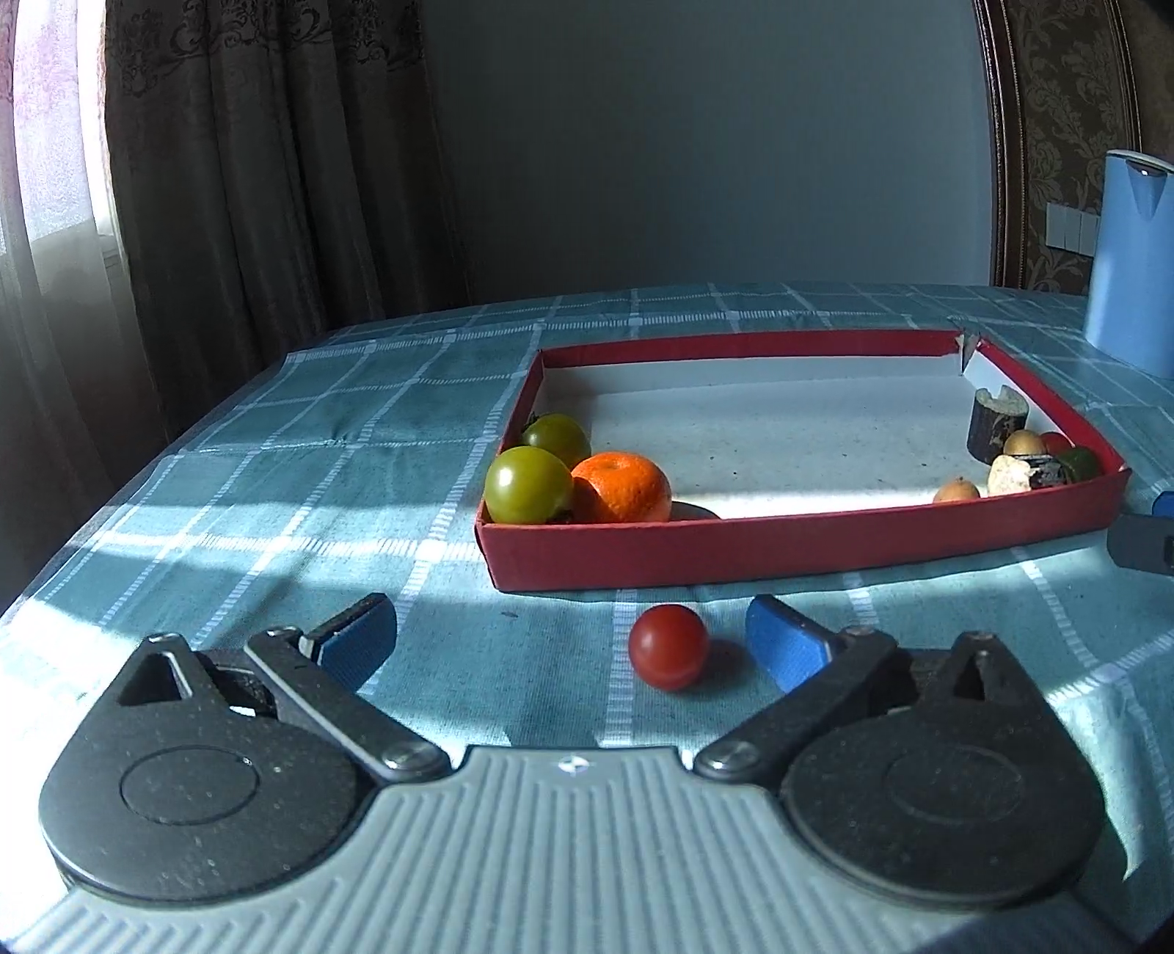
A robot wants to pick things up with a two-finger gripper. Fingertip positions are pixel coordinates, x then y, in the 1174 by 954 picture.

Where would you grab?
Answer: [[596, 661], [740, 659]]

